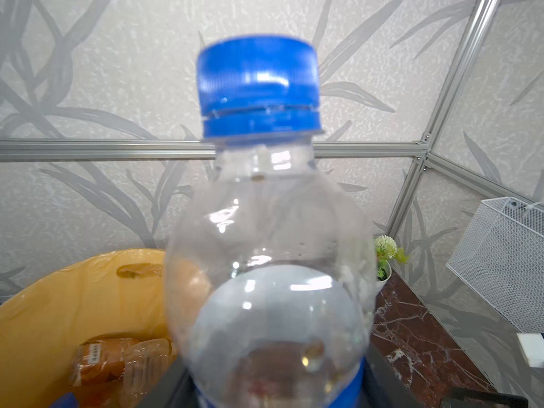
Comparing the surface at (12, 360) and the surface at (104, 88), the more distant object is the surface at (104, 88).
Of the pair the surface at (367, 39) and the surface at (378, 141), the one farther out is the surface at (378, 141).
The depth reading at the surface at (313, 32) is 0.487 m.
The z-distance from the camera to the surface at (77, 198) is 0.540 m.
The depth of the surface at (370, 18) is 0.499 m.
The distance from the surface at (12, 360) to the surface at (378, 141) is 0.804 m.
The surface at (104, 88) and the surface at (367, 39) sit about 0.568 m from each other.
